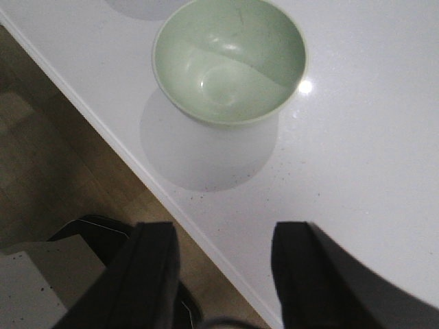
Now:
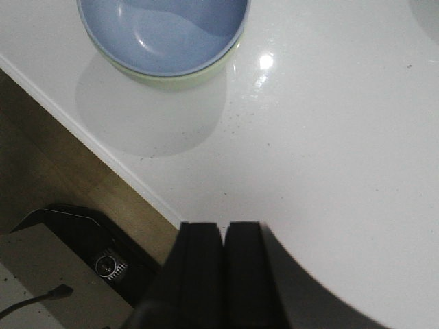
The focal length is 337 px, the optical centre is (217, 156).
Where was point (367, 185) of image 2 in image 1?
[421, 247]
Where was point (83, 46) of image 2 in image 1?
[147, 84]
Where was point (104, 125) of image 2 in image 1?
[160, 160]
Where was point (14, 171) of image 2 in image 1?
[57, 180]
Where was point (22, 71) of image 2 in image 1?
[90, 104]
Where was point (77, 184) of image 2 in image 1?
[114, 197]
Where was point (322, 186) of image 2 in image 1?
[372, 244]
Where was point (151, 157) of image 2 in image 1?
[202, 196]
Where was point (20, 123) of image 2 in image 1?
[68, 134]
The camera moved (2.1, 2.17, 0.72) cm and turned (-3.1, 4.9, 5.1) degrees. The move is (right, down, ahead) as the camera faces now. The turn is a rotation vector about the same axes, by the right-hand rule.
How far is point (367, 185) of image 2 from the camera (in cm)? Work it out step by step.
Same point in image 1: (421, 247)
Lens distortion: small
With the camera's turn undone = (421, 247) rotated by (3.1, -4.9, -5.1) degrees = (387, 208)
Disparity in y = 208 - 185 = 23 px
Pixels from centre = 208 - 156 = 52 px
Depth = (focal length × move down - pixels from centre × move ahead) / disparity = (337 × 2.17 - 52 × 0.72) / 23 = (731.29 - 37.44) / 23 = 693.85 / 23 = 30.2 cm
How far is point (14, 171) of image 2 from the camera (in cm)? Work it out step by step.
Same point in image 1: (57, 180)
Lens distortion: small
With the camera's turn undone = (57, 180) rotated by (3.1, -4.9, -5.1) degrees = (23, 178)
Disparity in x = 23 - 14 = 9 px, too small to triangulate
Depth by eye ≈ 107.1 cm
